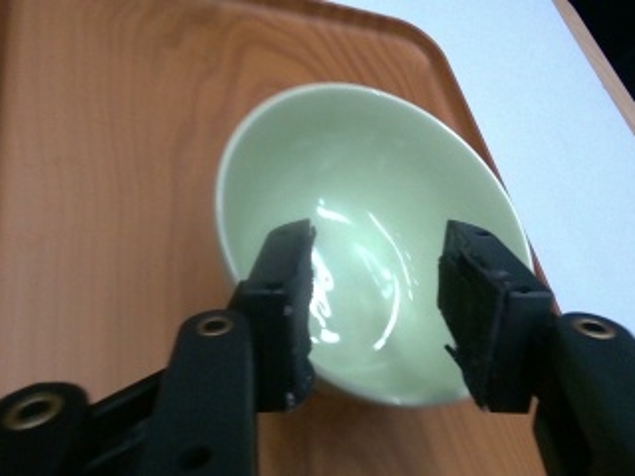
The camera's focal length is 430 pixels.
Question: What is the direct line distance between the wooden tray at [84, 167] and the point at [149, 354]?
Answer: roughly 0.086 metres

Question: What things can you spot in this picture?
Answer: A bowl, a wooden tray and gripper fingers

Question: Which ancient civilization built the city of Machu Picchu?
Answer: Machu Picchu was built by the Inca.

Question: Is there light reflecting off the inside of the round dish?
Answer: Yes, there are bright reflections

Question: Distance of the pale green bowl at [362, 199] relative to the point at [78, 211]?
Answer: roughly 0.119 metres

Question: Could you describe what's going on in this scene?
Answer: A shiny, pale green bowl sits empty on a brown wood-grain tray with a rounded corner. Two black gripper fingers reach in from the bottom of the view, in front of the bowl. A pale surface shows beyond the tray at the upper right.

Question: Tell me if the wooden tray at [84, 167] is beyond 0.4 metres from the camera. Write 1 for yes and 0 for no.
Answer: 0

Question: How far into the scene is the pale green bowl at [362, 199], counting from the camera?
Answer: roughly 0.196 metres

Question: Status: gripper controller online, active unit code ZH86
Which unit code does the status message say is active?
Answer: ZH86

